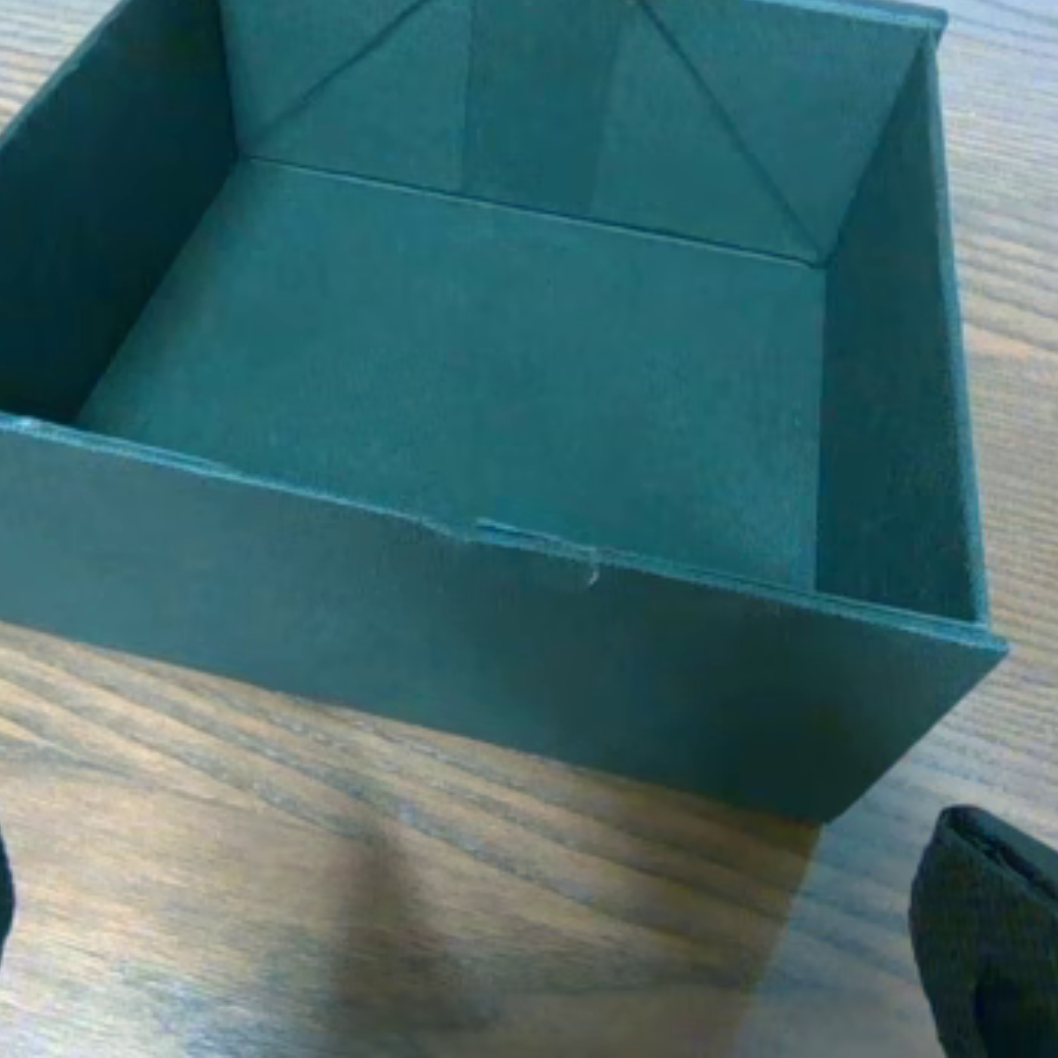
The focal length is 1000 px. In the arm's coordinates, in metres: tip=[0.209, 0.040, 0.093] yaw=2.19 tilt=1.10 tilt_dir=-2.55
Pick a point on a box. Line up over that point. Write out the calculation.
Box: at (389, 380)
Going straight down, the gripper lands at: (419, 1043)
Offset right in the picture ≈ -0.011 m
Offset up in the picture ≈ 0.162 m
Picture right, in the arm's axes = (cos(yaw), sin(yaw)) = (cos(2.19), sin(2.19)) = (-0.580, 0.814)
Picture up, in the arm's axes = (-sin(yaw), cos(yaw)) = (-0.814, -0.580)
Move = offset right × picture right + offset up × picture up = -0.011 × (-0.580, 0.814) + 0.162 × (-0.814, -0.580) = (-0.125, -0.103) m
Goal = tip + move = (0.209, 0.040) + (-0.125, -0.103) = (0.084, -0.063) m
Distance to move = √((-0.125)² + (-0.103)²) = 0.162 m
Lined up before moving (within 0.02 m)? 0.162 ≥ 0.02, so no
